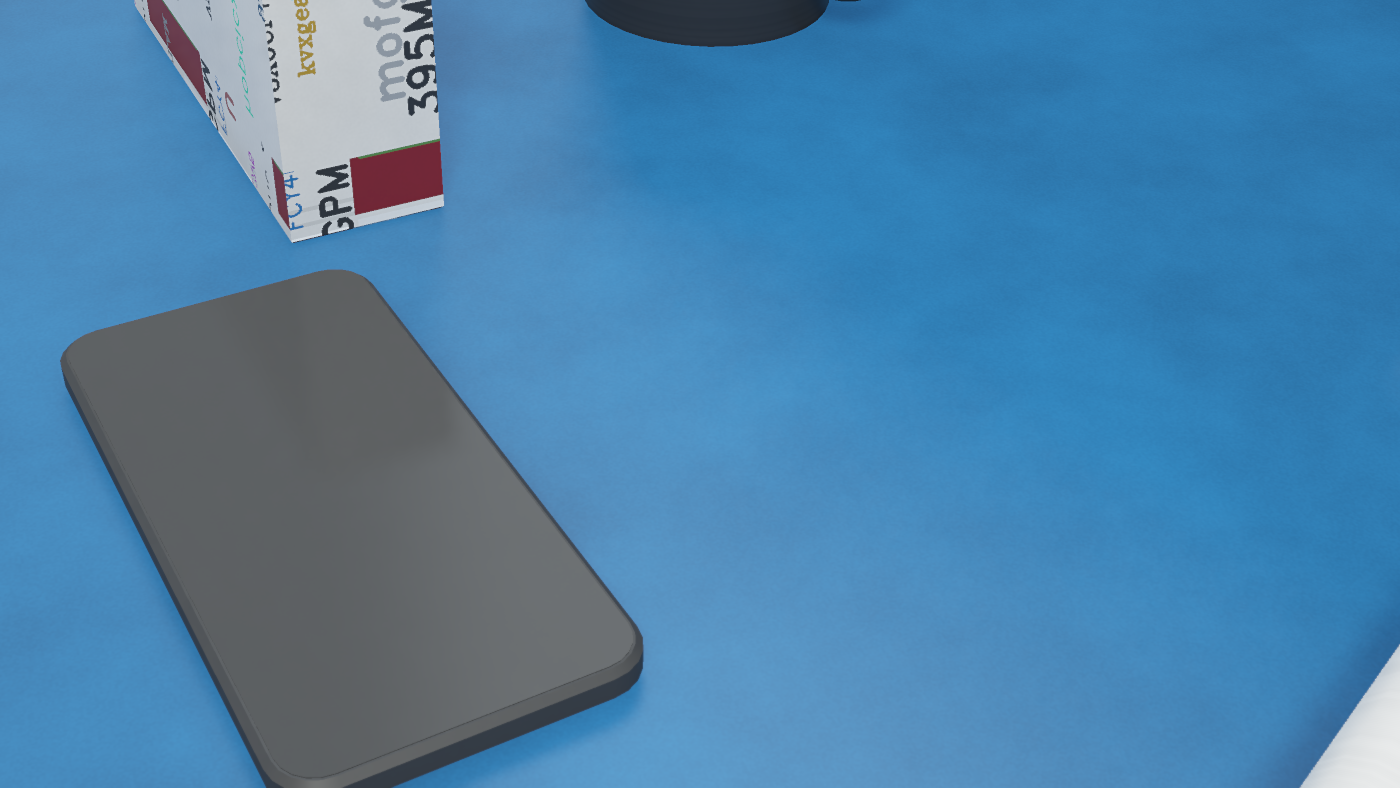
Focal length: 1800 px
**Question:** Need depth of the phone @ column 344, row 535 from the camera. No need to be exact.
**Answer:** 36cm

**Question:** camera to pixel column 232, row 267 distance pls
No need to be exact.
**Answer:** 45cm

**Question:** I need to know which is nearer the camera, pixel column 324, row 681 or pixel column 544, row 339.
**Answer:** pixel column 324, row 681

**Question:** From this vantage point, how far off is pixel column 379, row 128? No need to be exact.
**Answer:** 45cm

